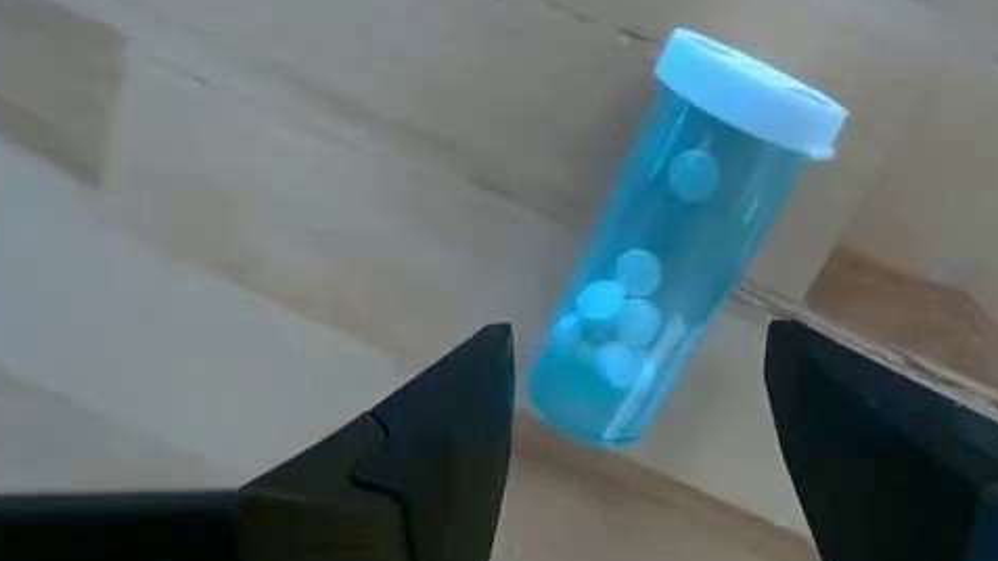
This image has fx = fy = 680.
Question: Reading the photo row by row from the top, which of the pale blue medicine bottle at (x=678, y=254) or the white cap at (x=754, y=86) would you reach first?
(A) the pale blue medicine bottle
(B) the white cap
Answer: B

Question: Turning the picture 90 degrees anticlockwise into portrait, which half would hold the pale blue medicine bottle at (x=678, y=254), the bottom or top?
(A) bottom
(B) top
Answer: B

